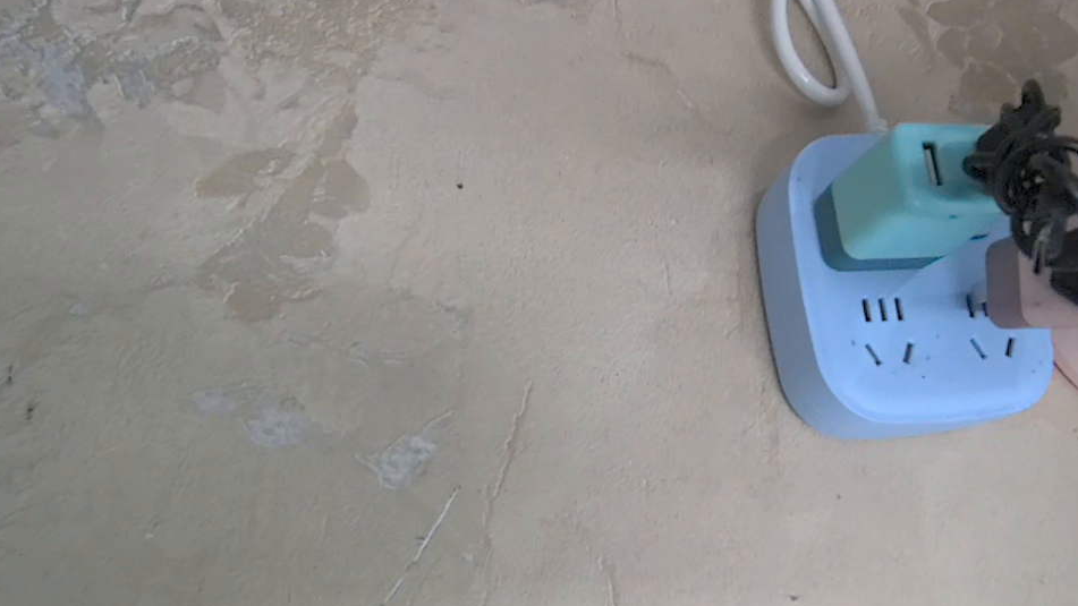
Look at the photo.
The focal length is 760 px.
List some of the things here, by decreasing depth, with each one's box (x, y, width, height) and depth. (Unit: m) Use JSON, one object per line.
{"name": "blue power strip", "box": [757, 134, 296, 304], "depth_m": 0.249}
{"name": "green plug adapter", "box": [821, 123, 181, 148], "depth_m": 0.213}

